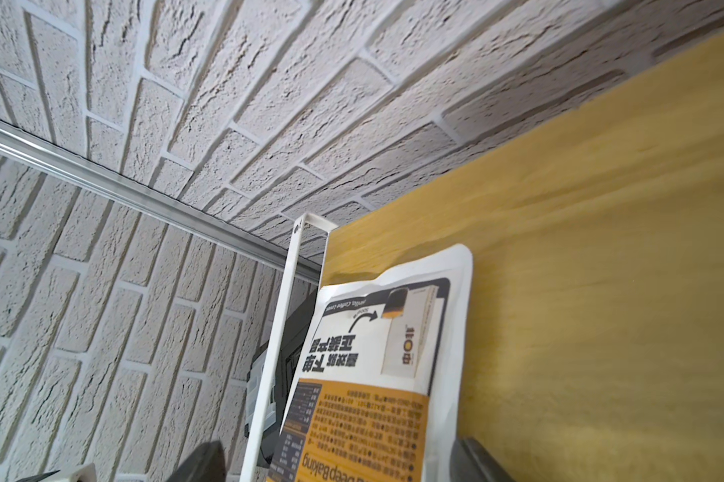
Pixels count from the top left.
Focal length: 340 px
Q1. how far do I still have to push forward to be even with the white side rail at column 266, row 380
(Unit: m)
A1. 0.073 m

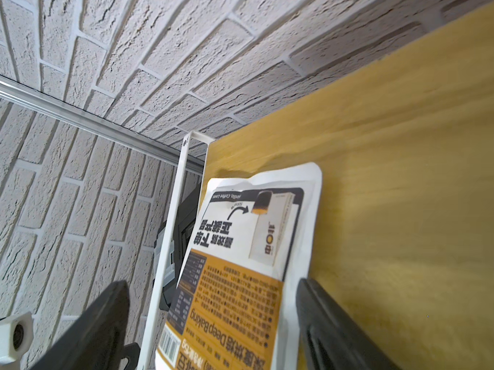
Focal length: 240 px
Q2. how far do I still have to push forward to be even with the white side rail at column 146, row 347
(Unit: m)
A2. 0.023 m

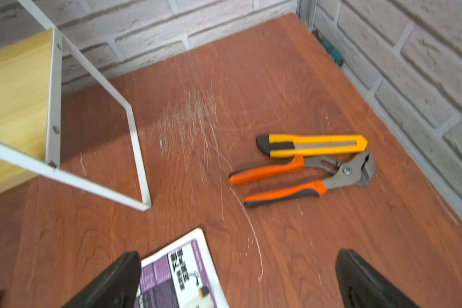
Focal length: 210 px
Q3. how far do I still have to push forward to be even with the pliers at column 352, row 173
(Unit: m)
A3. 0.183 m

